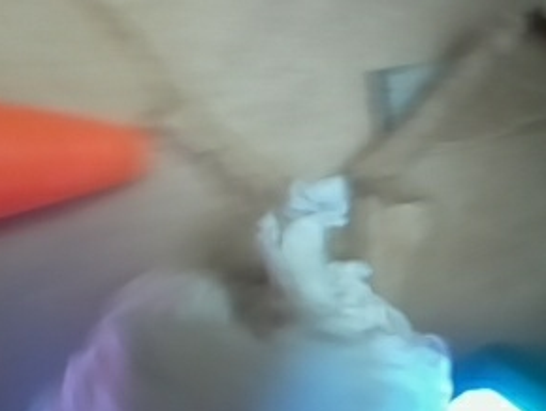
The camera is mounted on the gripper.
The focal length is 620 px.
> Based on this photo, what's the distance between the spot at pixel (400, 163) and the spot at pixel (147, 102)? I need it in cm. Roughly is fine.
about 3 cm
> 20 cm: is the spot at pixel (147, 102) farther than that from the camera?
no
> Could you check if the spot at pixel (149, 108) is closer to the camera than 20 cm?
yes
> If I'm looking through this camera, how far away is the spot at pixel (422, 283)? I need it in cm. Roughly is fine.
about 9 cm
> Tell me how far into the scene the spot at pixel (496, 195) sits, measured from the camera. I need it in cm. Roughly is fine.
about 9 cm
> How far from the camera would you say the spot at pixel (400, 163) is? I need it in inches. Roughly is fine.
about 3 in
